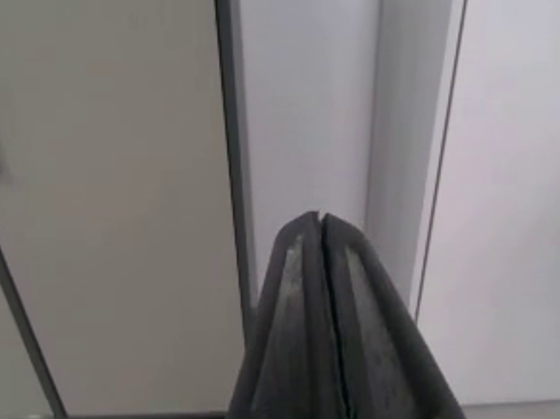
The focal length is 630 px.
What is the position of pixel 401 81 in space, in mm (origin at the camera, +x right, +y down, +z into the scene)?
(127, -134, 677)

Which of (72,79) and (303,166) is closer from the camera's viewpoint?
(72,79)

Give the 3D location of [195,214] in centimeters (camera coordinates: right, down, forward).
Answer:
(-8.0, 0.5, 59.9)

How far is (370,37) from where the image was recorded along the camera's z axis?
782mm

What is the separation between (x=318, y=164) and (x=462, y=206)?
301 mm

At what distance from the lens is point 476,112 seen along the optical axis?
1.828ft

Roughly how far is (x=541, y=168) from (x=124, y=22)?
39.1cm

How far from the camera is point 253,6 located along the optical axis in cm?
75.4

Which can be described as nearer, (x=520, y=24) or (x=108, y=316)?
(x=520, y=24)

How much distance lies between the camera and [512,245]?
0.640m

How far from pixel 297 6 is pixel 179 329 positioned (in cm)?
39.9

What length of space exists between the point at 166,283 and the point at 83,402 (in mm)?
219

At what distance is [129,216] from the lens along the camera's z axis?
59.6 centimetres

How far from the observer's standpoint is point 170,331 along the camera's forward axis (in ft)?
2.234

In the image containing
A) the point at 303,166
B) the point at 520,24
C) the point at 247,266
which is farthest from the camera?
the point at 303,166

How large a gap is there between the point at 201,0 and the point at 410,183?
0.282 meters

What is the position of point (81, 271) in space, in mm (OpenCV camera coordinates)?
(-200, 64, 629)

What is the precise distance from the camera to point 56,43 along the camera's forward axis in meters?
0.513

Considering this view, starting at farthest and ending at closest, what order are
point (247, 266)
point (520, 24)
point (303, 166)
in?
point (303, 166) → point (247, 266) → point (520, 24)

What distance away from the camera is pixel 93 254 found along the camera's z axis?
24.39 inches

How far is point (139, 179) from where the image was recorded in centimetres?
57.7

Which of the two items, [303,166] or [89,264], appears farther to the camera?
[303,166]

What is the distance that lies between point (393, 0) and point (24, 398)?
621mm
